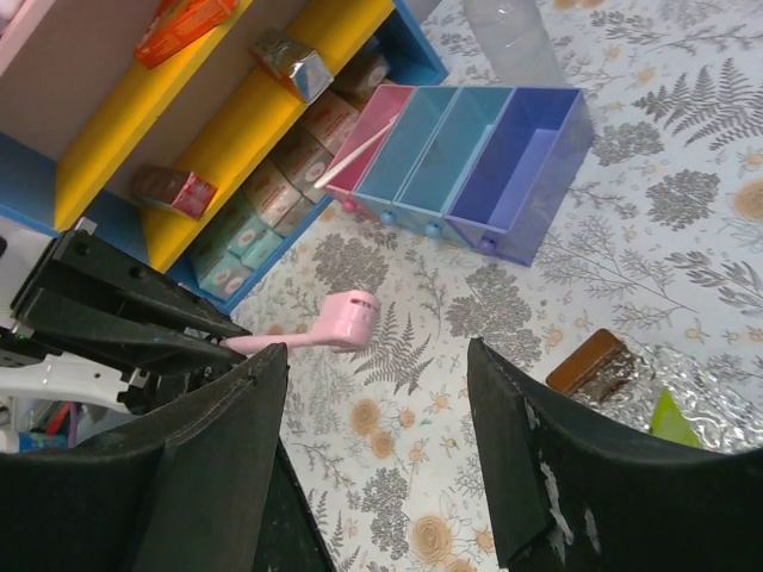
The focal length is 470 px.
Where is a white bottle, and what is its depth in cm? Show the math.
Position in the image: (507, 26)
Opposite edges: (486, 54), (545, 31)
Size in pixels = √((545 - 486)² + (54 - 31)²) = 63 px
True size ≈ 6.2 cm
Depth = focal length × true size / size in pixels = 470 × 6.2 / 63 = 46.3 cm
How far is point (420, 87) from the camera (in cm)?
59.8
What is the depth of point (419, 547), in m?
0.436
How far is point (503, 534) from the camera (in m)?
0.104
